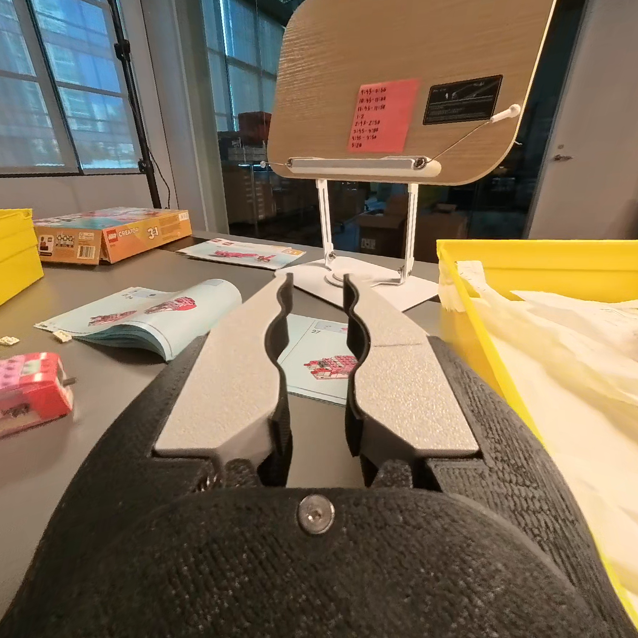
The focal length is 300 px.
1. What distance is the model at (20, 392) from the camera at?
Approximately 19.4 cm
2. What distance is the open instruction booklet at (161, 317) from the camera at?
Approximately 29.2 cm
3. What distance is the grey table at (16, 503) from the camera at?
Approximately 16.9 cm
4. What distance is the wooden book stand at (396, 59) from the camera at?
Approximately 33.7 cm
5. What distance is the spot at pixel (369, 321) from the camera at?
Approximately 10.1 cm
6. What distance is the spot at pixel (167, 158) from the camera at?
Approximately 333.6 cm
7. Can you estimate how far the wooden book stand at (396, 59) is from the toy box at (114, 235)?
Approximately 51.2 cm
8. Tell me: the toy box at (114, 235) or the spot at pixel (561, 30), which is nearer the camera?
The toy box at (114, 235)
